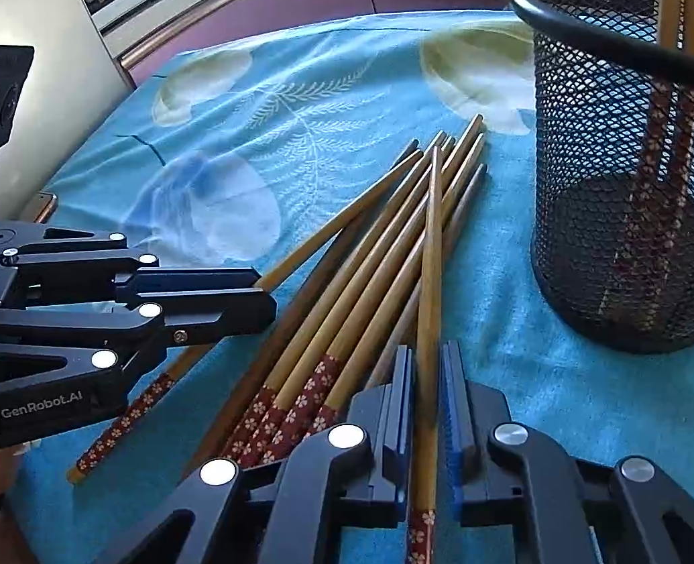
Input: From this vantage point, how far off is the cup at column 674, row 167 in cm? Digits only.
Output: 5.6
Input: So how far away from us is the single stick at column 432, row 275 in this picture in cm? Digits only.
Output: 13.4
Input: farther from camera: point column 637, row 222 than point column 554, row 280?
Output: no
